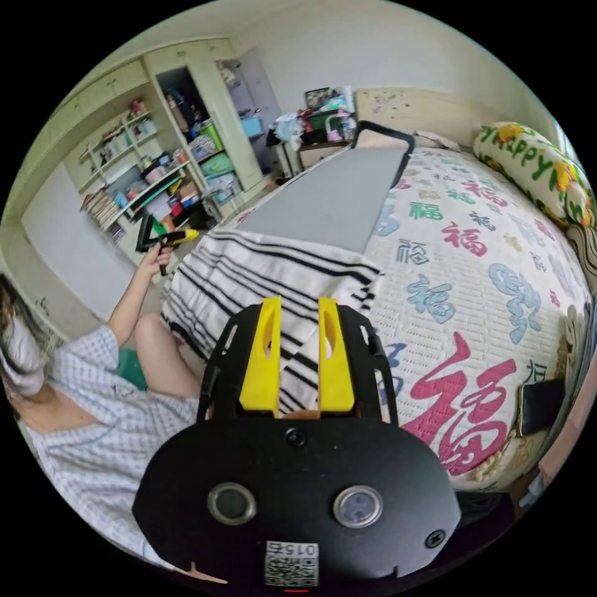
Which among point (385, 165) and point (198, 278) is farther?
point (385, 165)

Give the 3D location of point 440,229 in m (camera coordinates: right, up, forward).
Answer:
(0.336, 0.174, 0.314)

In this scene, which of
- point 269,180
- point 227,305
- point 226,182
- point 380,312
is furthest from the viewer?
point 269,180

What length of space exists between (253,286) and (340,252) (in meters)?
0.181

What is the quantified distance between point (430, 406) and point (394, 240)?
0.317m

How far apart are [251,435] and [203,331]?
322 mm

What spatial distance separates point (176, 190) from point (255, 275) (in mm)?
2351

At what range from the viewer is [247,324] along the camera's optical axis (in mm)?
93

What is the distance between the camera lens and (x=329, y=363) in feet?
0.243

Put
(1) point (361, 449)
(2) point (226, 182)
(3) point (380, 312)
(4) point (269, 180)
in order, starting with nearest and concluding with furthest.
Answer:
1. (1) point (361, 449)
2. (3) point (380, 312)
3. (2) point (226, 182)
4. (4) point (269, 180)

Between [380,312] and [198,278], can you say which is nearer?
[380,312]

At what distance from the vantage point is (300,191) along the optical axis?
617 mm

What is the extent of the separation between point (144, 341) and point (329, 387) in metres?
0.606

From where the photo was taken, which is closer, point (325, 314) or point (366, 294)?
point (325, 314)

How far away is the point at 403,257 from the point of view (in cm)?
30.1

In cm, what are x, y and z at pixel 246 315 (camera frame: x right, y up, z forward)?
(-3.1, -0.8, 9.9)

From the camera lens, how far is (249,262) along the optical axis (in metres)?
0.384

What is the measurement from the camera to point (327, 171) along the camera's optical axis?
0.723m

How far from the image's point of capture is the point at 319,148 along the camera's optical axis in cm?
137.4

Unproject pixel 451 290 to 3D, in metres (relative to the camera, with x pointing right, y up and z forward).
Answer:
(0.262, 0.020, 0.234)

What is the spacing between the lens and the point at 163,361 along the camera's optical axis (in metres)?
0.439

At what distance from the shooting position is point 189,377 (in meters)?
0.506

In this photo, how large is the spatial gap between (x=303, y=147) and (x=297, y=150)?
0.281 ft
